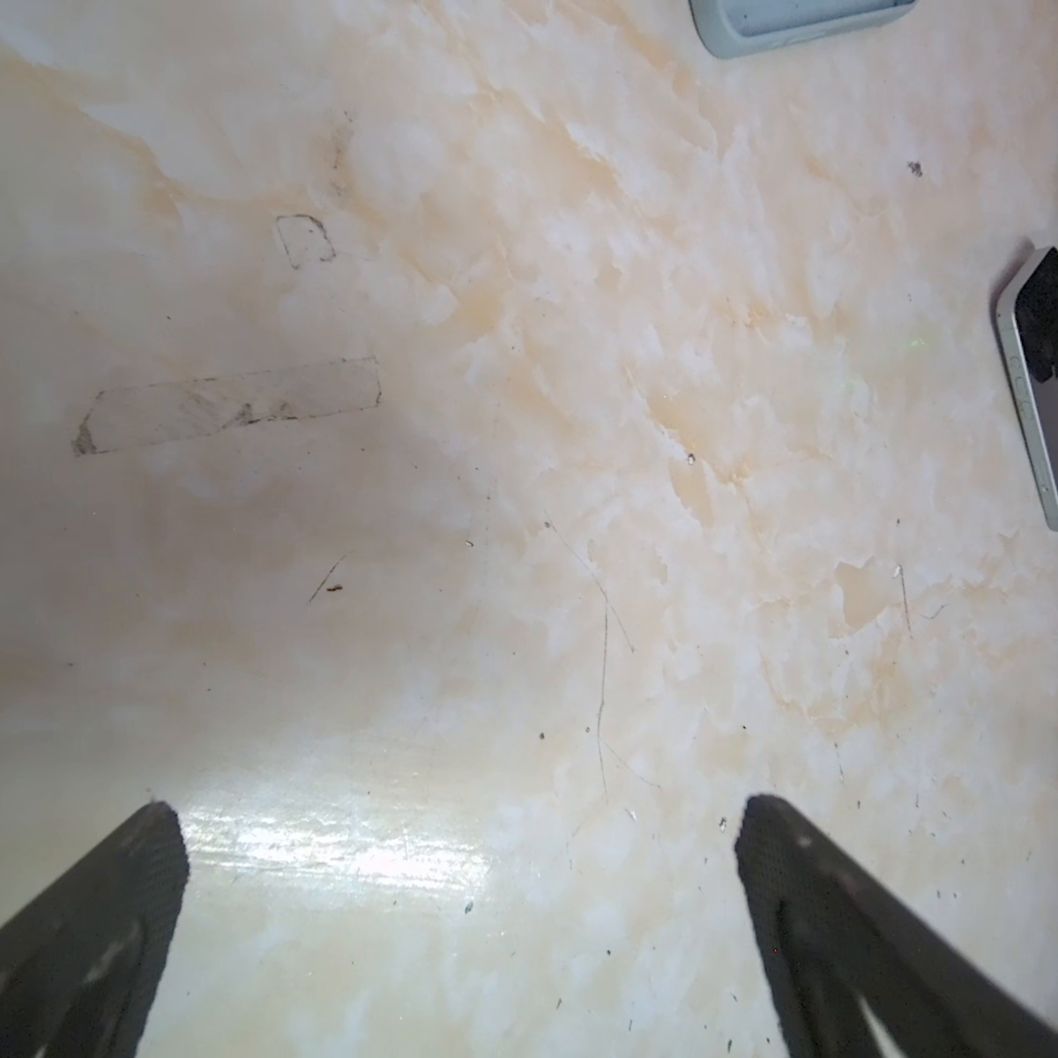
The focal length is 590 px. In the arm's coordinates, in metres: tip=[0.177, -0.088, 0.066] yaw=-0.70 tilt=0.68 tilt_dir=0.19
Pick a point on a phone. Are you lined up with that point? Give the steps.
Phone: at (1032, 310)
Going straight down, the gripper lands at: (342, 732)
Error right in the image ≈ 0.377 m
Error up in the image ≈ 0.158 m
Image right, in the arm's axes = (cos(yaw), sin(yaw)) = (cos(-0.70), sin(-0.70)) = (0.765, -0.644)
Image up, in the arm's axes = (-sin(yaw), cos(yaw)) = (0.644, 0.765)
Move = error right × image right + error up × image up = 0.377 × (0.765, -0.644) + 0.158 × (0.644, 0.765) = (0.390, -0.122) m
Goal = tip + move = (0.177, -0.088) + (0.390, -0.122) = (0.567, -0.210) m
Length of the move = √(0.390² + (-0.122)²) = 0.409 m
Lined up (within 0.02 m)? 0.409 ≥ 0.02, so no
